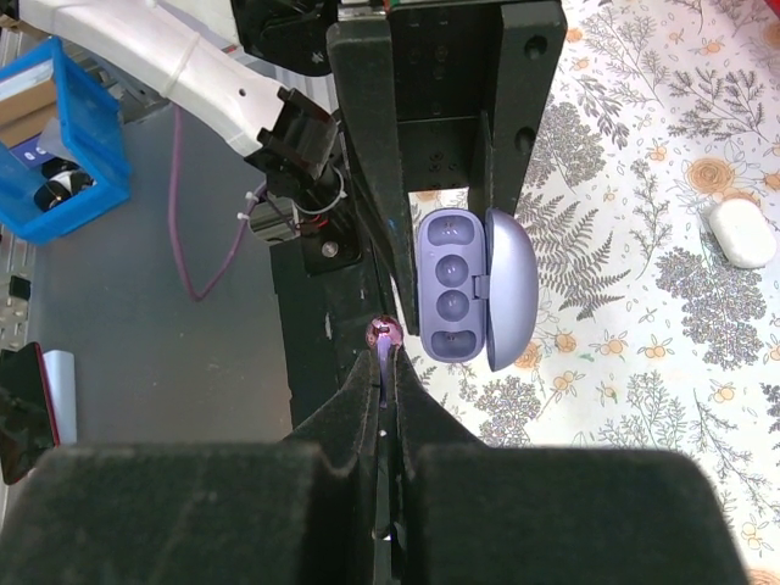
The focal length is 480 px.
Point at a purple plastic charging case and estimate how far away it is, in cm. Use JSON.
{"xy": [478, 277], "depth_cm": 19.4}
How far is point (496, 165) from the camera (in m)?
0.19
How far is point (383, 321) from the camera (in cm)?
15.8
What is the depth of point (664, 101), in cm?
50.5
